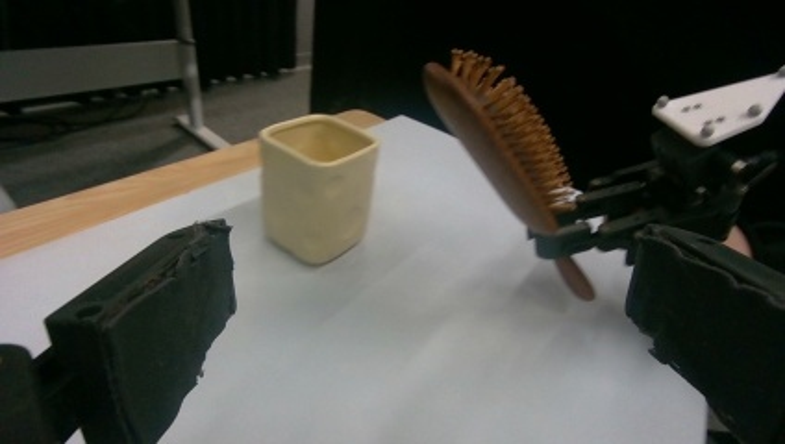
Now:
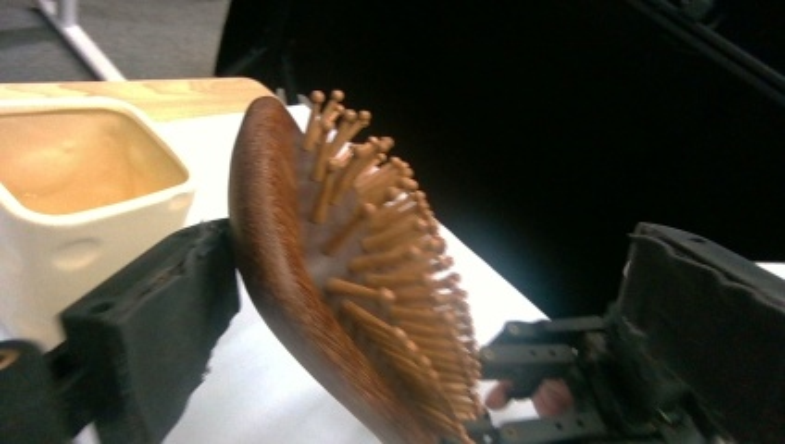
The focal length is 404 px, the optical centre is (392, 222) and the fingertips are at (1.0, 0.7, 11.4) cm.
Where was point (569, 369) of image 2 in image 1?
[641, 193]
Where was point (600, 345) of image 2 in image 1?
[657, 171]
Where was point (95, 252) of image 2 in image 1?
[341, 185]
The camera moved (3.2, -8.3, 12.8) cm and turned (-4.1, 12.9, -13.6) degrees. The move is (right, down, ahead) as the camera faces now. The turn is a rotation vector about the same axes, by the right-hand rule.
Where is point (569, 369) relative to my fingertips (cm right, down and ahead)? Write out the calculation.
Same point in image 1: (641, 193)
Lens distortion: small
With the camera's turn undone = (641, 193) rotated by (4.1, -12.9, 13.6) degrees = (533, 212)
Disparity in y = 212 − 369 = -157 px
Pixels from centre = 212 − 222 = -10 px
Depth = (focal length × move down − pixels from centre × move ahead) ÷ disparity = (404 × (-8.3) − (-10) × 12.8) ÷ (-157) = (-3353.2 − (-128)) ÷ (-157) = -3225.2 ÷ (-157) = 20.5 cm
Right of the camera = (x − centre x) × depth ÷ focal length = (569 − 392) × 20.5 ÷ 404 = 9.0 cm
Down from the camera = (y − centre y) × depth ÷ focal length = (369 − 222) × 20.5 ÷ 404 = 7.5 cm
From the fingertips = (right, down, depth) − fingertips = (9.0, 7.5, 20.5) − (1.0, 0.7, 11.4) = (8.0, 6.8, 9.1) cm
If I closed now, would that point be between the fingertips? no
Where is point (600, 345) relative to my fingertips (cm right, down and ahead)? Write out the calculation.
Same point in image 1: (657, 171)
Lens distortion: small
With the camera's turn undone = (657, 171) rotated by (4.1, -12.9, 13.6) degrees = (551, 196)
Disparity in y = 196 − 345 = -149 px
Pixels from centre = 196 − 222 = -26 px
Depth = (focal length × move down − pixels from centre × move ahead) ÷ disparity = (404 × (-8.3) − (-26) × 12.8) ÷ (-149) = (-3353.2 − (-332.8)) ÷ (-149) = -3020.4 ÷ (-149) = 20.3 cm
Right of the camera = (x − centre x) × depth ÷ focal length = (600 − 392) × 20.3 ÷ 404 = 10.5 cm
Down from the camera = (y − centre y) × depth ÷ focal length = (345 − 222) × 20.3 ÷ 404 = 6.2 cm
From the fingertips = (right, down, depth) − fingertips = (10.5, 6.2, 20.3) − (1.0, 0.7, 11.4) = (9.5, 5.5, 8.9) cm
If I closed now, would that point be between the fingertips? no
